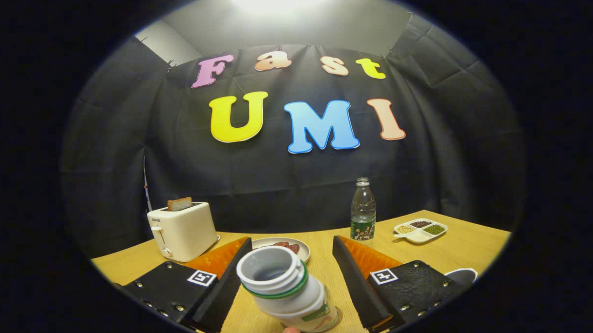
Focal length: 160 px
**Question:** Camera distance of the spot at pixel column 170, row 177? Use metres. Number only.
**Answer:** 0.594

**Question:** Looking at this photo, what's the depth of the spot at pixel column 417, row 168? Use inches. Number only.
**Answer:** 25.6

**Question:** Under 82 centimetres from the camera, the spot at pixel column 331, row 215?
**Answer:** yes

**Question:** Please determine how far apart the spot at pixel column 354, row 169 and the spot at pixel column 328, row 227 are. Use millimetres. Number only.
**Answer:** 299

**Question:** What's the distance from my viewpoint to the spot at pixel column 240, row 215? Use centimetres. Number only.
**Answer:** 60.0

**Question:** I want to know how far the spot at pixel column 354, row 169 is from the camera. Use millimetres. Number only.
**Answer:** 649

